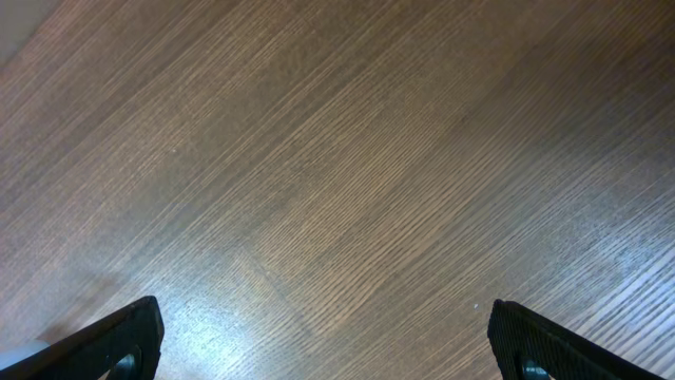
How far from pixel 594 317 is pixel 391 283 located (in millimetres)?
151

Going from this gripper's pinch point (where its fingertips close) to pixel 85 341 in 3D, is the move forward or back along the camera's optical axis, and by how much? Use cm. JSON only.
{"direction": "back", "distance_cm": 2.9}

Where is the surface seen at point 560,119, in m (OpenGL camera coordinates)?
(0.175, 0.053, -0.262)

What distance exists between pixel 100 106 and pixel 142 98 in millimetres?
43

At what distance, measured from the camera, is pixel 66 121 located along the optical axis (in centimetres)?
31.6

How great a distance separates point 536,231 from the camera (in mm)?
261

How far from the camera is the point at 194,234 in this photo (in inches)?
11.63

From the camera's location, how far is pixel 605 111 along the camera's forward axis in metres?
0.258

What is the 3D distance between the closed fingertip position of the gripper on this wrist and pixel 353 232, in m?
0.184

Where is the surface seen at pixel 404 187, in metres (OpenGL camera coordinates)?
(0.056, 0.001, -0.275)

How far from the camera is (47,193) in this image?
0.315 meters

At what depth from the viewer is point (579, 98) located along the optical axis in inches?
10.29

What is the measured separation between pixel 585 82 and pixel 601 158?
6.0 centimetres

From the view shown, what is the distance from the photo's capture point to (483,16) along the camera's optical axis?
27.4cm

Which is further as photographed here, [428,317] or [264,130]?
[264,130]

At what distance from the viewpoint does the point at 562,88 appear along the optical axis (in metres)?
0.263

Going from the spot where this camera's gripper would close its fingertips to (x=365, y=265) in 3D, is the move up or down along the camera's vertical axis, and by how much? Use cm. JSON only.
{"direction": "down", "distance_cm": 2.7}

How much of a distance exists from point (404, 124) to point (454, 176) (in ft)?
0.189

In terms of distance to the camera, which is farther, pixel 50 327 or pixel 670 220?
pixel 50 327

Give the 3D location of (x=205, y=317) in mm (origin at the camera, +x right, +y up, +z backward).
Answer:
(-110, -110, -291)

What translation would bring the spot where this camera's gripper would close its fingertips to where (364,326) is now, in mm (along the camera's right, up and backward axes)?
(24, -76, -179)

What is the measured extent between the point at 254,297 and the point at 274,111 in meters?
0.158

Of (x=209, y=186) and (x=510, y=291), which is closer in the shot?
(x=510, y=291)

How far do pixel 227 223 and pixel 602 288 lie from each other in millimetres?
298

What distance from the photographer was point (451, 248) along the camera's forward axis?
0.879ft
